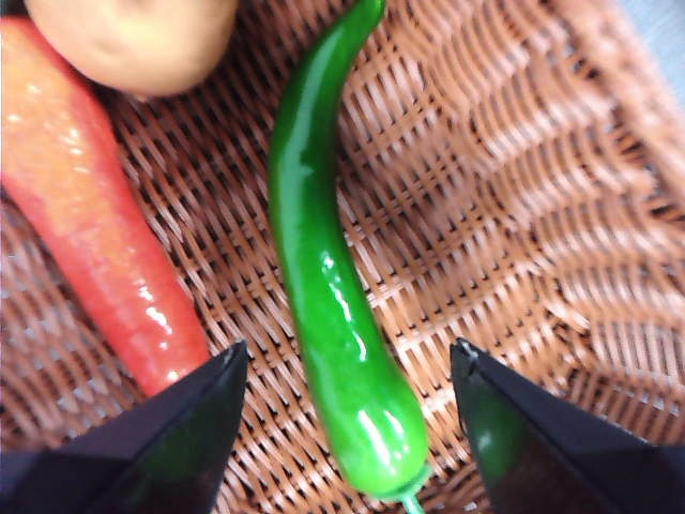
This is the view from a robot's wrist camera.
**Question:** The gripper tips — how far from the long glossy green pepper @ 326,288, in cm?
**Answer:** Approximately 2.3 cm.

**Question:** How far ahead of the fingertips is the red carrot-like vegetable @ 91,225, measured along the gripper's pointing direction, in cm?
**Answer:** Approximately 2.0 cm.

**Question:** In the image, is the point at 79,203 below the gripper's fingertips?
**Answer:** No.

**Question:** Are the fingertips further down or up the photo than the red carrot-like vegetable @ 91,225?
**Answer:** Down.

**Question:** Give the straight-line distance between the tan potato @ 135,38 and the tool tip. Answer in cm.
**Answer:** Approximately 9.8 cm.

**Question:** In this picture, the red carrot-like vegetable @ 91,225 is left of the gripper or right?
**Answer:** Left.

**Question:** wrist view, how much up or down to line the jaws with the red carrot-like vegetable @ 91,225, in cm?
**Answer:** Up by 3.1 cm.

